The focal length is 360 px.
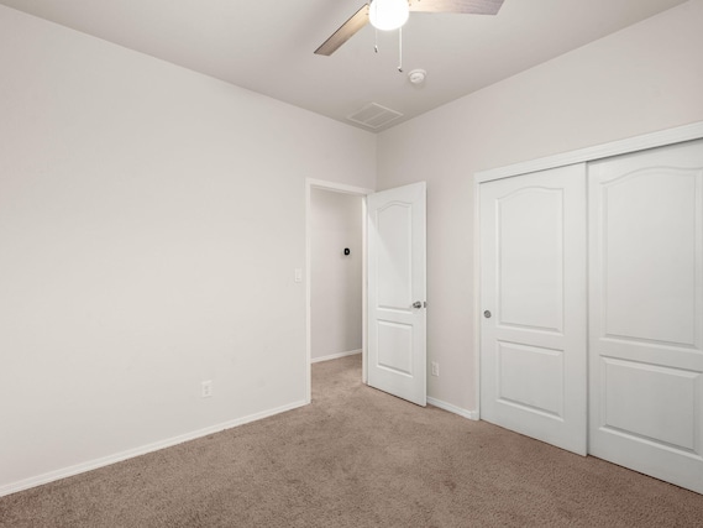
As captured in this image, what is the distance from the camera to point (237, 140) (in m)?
2.98

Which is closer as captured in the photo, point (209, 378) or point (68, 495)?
point (68, 495)

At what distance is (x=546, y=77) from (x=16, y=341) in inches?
151

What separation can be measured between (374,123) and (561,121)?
5.65 ft

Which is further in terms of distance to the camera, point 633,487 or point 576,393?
point 576,393

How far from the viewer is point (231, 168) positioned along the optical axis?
293 cm

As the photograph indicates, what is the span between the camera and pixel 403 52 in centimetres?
249

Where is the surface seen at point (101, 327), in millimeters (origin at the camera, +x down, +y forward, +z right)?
(409, 2350, -1623)

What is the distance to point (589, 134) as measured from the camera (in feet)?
7.95

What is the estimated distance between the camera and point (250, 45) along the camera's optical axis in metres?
2.41

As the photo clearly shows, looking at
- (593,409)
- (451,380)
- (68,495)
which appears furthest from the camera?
(451,380)

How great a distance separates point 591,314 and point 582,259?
38cm

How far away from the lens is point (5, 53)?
6.74ft

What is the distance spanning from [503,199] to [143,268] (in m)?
2.73

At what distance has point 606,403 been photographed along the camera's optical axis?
240cm

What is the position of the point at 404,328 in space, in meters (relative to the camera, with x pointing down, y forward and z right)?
(0.62, 3.52, 0.52)

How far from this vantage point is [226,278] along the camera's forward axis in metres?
2.91

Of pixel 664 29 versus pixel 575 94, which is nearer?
pixel 664 29

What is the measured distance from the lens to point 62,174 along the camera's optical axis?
222 cm

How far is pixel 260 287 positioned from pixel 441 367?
179 centimetres

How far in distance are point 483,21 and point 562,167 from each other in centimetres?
111

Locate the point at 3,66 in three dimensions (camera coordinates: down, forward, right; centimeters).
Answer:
(-112, 205, -198)

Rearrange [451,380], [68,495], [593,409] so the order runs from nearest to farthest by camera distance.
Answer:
1. [68,495]
2. [593,409]
3. [451,380]
